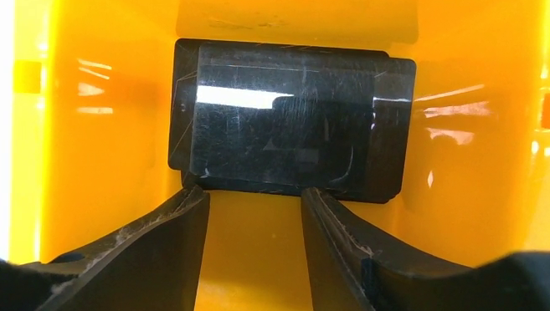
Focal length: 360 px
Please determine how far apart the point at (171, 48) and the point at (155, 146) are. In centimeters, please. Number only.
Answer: 3.9
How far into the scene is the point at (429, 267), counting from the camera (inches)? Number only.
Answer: 2.8
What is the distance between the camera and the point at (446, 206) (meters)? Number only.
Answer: 0.122
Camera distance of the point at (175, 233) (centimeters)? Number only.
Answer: 9.8
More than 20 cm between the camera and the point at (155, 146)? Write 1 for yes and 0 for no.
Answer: 0
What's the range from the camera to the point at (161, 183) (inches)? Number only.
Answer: 5.8
